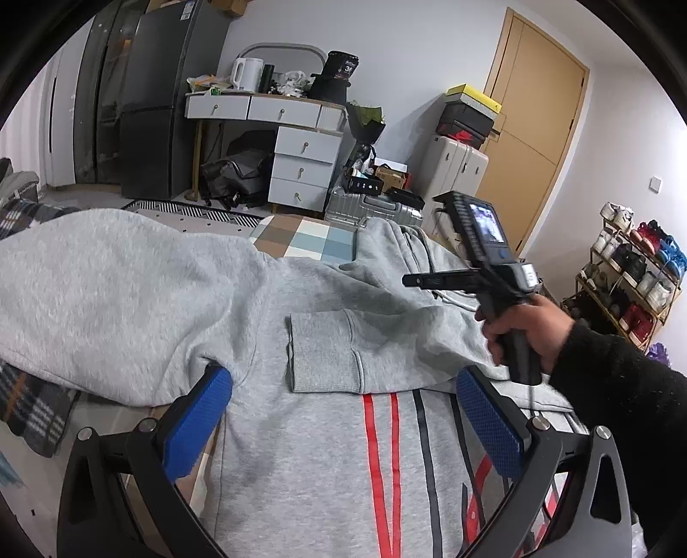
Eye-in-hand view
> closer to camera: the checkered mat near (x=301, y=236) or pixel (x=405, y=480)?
pixel (x=405, y=480)
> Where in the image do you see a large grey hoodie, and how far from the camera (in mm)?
(x=326, y=455), 206 millimeters
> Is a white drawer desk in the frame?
Yes.
